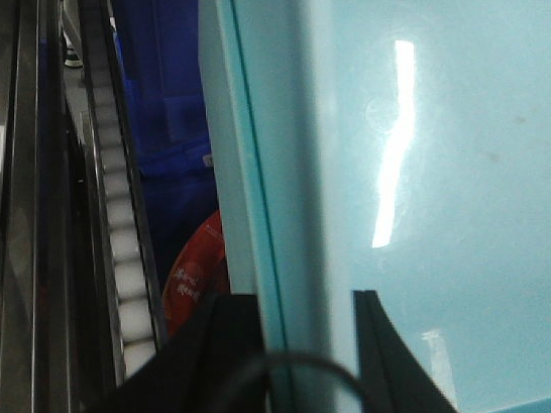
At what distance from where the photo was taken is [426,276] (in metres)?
0.19

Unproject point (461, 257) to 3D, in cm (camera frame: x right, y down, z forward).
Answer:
(7.1, 1.9, 19.1)

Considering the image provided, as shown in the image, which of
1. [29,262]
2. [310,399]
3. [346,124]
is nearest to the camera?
[310,399]

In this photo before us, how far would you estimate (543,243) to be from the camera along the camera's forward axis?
0.667 ft

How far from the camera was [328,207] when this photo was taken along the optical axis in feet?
0.25

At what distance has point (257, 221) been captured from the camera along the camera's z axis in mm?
95

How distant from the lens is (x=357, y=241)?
0.579 ft

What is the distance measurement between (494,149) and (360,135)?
2.50 inches

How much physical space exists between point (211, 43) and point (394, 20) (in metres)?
0.07

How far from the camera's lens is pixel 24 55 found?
51.0cm

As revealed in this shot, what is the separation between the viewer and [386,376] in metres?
0.08

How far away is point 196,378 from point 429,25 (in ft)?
0.51

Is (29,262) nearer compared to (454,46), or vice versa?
(454,46)

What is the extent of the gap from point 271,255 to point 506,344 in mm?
150

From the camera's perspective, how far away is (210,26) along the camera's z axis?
137 millimetres

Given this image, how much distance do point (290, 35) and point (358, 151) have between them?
0.09 meters

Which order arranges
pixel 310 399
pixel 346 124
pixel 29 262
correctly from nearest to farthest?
pixel 310 399 → pixel 346 124 → pixel 29 262

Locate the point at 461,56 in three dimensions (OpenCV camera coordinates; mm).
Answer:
(71, -58, 188)

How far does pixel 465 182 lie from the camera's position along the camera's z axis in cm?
19.0

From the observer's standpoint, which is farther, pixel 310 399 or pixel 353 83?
pixel 353 83

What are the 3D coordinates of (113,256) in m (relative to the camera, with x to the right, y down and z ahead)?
(-0.137, 0.042, 0.426)
